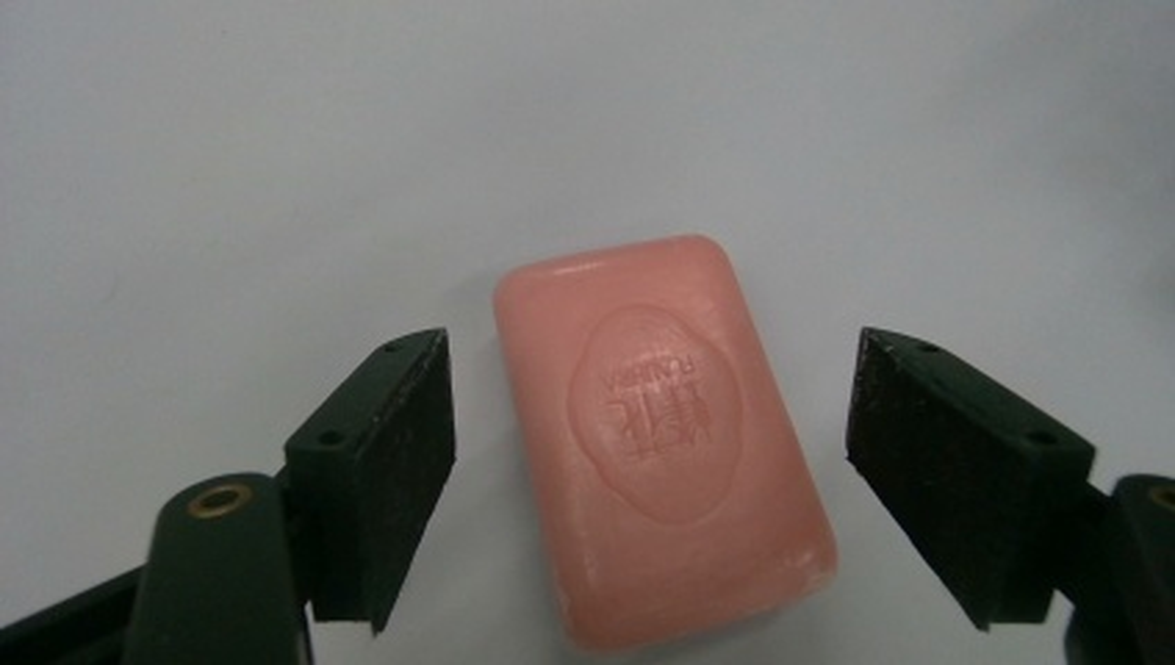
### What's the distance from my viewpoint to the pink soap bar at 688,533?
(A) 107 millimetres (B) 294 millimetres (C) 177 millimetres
(A) 107 millimetres

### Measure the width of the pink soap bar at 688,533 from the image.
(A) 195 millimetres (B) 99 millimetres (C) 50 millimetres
(C) 50 millimetres

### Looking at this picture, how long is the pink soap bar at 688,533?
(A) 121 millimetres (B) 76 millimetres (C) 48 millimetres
(B) 76 millimetres

